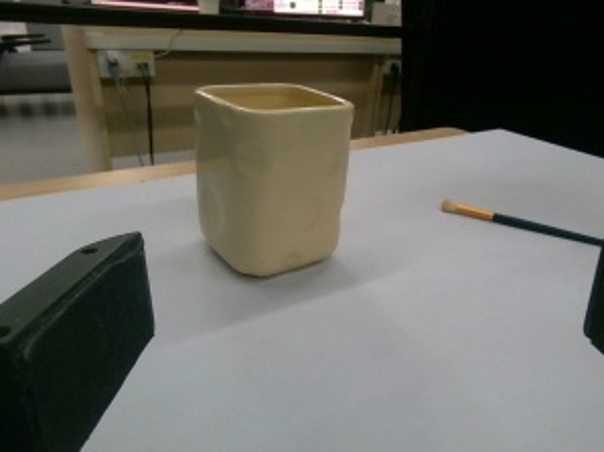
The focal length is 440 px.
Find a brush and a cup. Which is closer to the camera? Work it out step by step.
Brush: at (523, 226), depth ≈ 39.8 cm
Cup: at (272, 177), depth ≈ 25.6 cm
Compare the depths: 25.6 < 39.8
Answer: cup
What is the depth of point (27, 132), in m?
2.87
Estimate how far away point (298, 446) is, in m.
0.18
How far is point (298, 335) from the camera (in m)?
0.25
